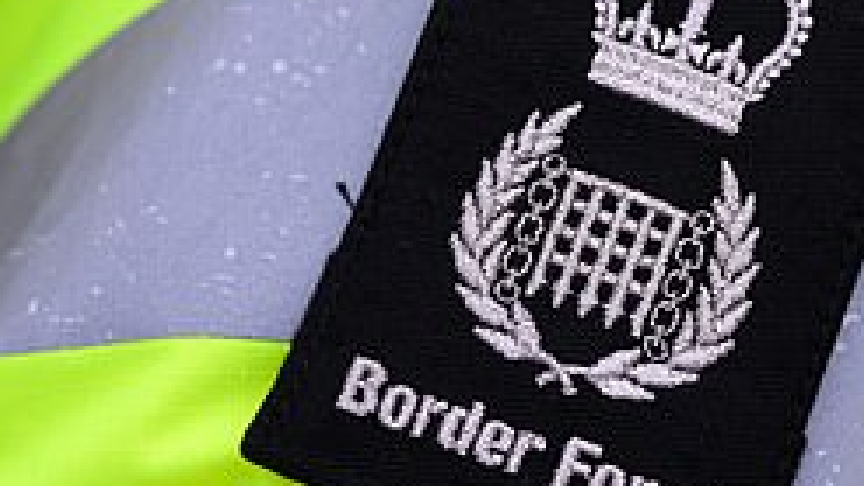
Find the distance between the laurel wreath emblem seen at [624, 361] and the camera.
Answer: Roughly 36.9 cm from the viewpoint.
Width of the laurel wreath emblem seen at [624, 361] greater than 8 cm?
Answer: no
